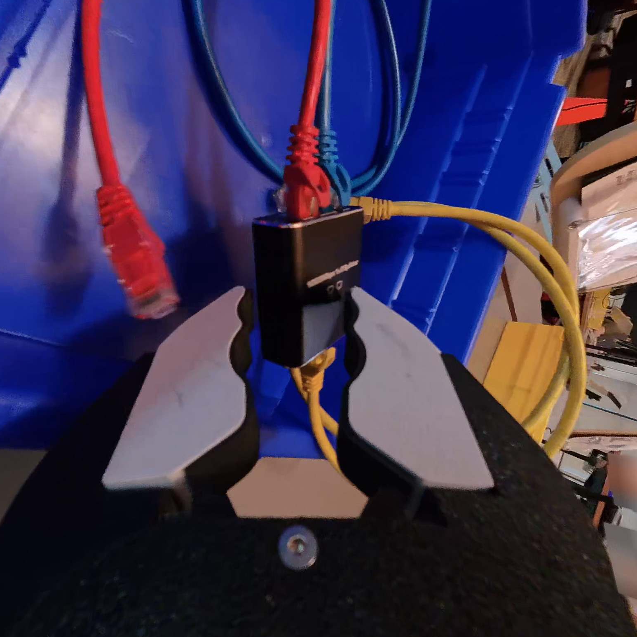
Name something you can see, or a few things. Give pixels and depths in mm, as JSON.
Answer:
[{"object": "blue bin", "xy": [33, 138], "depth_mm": 107}]

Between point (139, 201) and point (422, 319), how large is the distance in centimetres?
16.1

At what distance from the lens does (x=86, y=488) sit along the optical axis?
0.058m

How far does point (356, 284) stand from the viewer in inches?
5.71

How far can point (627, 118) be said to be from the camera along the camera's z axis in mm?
1582

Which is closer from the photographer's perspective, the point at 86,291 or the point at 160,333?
the point at 86,291

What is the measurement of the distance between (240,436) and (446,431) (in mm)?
44

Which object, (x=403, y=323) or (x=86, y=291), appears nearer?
(x=403, y=323)

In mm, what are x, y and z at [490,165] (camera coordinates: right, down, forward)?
(108, -96, 216)

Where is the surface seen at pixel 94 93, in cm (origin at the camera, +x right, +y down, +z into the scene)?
(-7.7, -7.7, 10.9)

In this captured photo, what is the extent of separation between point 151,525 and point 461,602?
4.7 centimetres

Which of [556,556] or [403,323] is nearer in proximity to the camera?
[556,556]

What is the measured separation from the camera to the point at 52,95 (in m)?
0.108

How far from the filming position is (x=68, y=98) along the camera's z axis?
0.366 ft

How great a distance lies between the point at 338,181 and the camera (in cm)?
12.8

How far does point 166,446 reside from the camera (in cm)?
6.6

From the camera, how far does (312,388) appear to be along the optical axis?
0.163m

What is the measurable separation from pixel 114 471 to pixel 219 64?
16.9 centimetres
